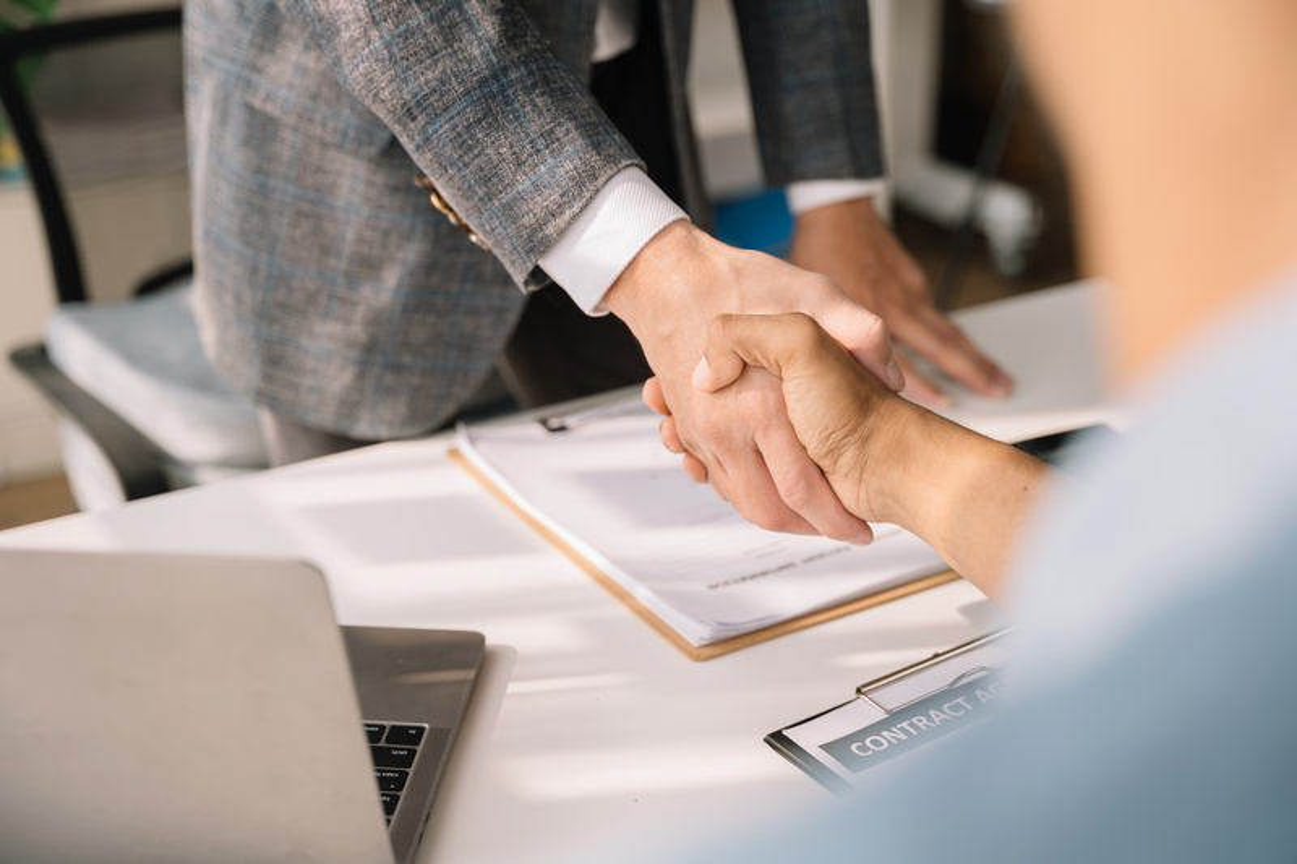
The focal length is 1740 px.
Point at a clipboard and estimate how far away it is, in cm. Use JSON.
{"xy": [667, 628], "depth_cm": 96.0}
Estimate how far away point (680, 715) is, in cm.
89.4
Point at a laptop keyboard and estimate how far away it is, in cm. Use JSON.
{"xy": [394, 757], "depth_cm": 86.4}
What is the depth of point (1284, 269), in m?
0.572
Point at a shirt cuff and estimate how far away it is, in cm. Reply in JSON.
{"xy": [608, 237], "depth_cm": 102.2}
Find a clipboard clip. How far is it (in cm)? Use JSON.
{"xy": [933, 668], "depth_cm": 90.6}
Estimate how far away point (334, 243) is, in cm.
120.5
